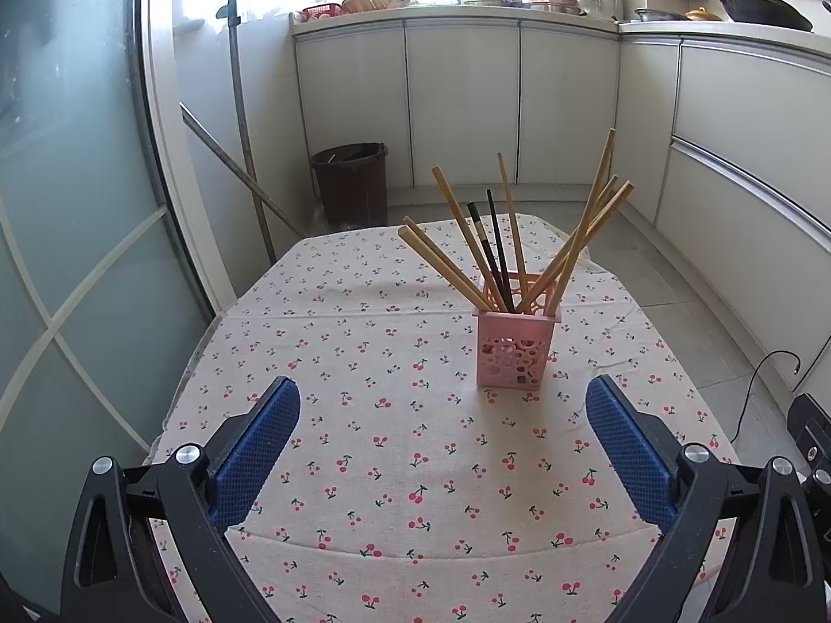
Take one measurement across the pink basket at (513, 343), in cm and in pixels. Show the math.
True span ≈ 6.8 cm
Edge pixels: (477, 339), (551, 336)
Apparent span = √((551 - 477)² + (339 - 336)²) = 74 px
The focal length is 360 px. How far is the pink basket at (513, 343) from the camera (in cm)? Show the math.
Depth = focal length × true span / apparent span = 360 × 6.8 / 74 = 33.1 cm
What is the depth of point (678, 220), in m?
0.905
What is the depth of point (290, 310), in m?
0.474
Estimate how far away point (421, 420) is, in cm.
32.9
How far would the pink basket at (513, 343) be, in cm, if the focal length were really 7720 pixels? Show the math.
Depth = focal length × true span / apparent span = 7720 × 6.8 / 74 = 709.4 cm
